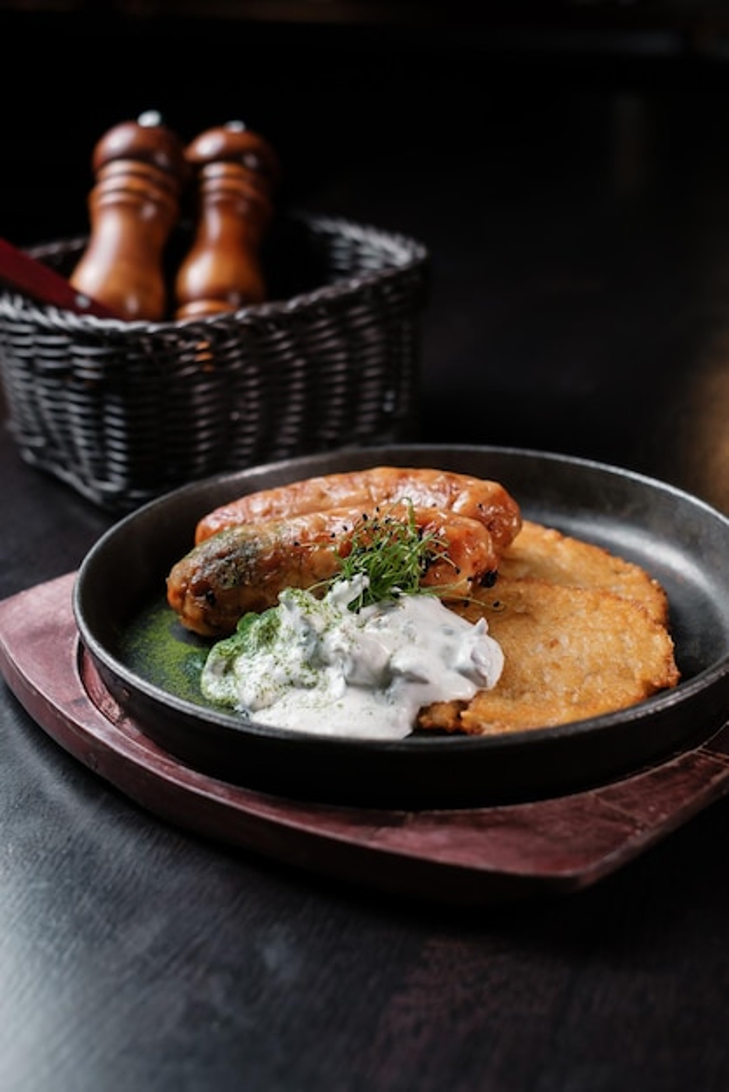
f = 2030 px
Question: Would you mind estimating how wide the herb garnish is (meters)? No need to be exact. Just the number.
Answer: 0.04

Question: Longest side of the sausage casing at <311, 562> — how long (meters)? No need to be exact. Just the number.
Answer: 0.12

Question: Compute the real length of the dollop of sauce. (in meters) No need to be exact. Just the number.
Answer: 0.10

